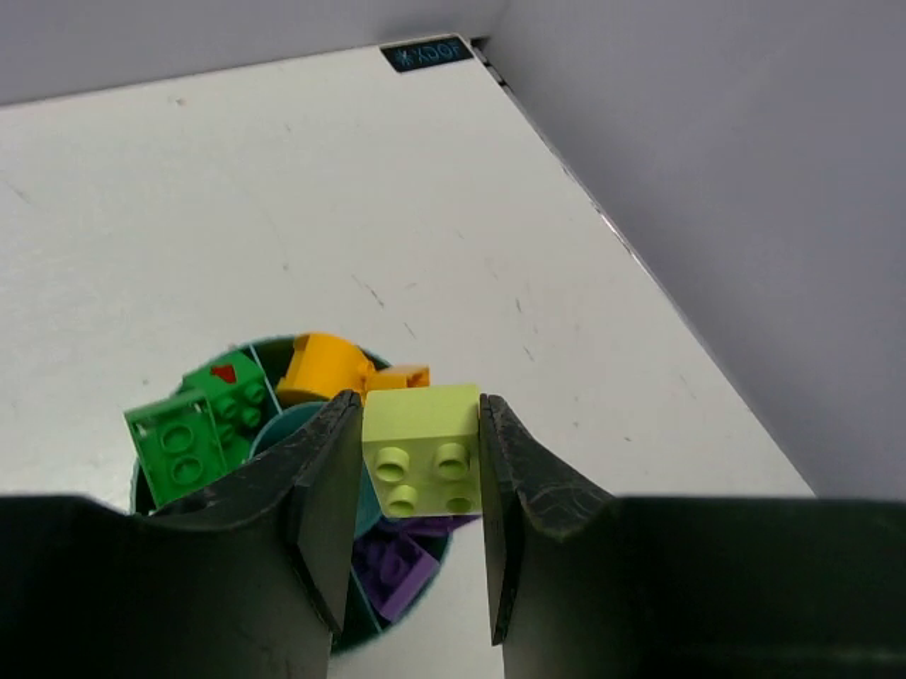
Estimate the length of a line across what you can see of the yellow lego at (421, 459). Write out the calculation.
Actual size ≈ 3.6 cm
Endpoints: (420, 388), (422, 516)
Size in pixels = √((422 - 420)² + (516 - 388)²) = 128 px
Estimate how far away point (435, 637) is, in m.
0.340
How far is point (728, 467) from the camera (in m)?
0.499
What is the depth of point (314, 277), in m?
0.406
